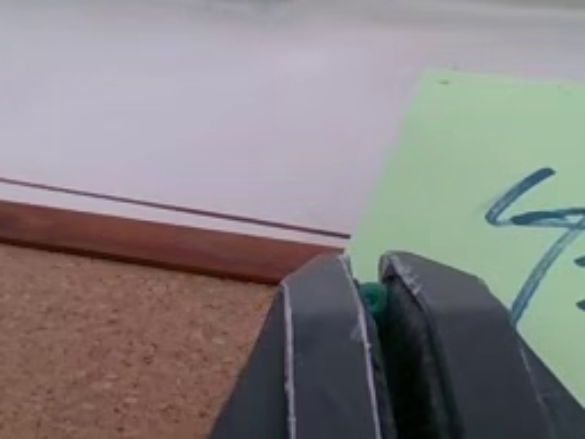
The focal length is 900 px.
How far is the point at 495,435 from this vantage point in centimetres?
6.4

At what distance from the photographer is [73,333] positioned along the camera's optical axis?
216 millimetres

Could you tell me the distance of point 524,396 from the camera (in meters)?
0.069

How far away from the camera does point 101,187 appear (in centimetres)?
28.6

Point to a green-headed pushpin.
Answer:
(369,299)

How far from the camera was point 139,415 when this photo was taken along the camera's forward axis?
0.636 feet

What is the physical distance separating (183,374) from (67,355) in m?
0.028

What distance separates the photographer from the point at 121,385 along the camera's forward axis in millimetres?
201

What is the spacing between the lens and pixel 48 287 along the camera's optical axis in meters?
0.230

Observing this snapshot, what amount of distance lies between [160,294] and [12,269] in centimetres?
4.2

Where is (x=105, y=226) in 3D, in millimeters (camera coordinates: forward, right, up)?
(249, -52, -2)

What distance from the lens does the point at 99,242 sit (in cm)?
24.4

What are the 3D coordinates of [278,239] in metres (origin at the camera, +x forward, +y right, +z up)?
(0.242, -0.004, -0.006)
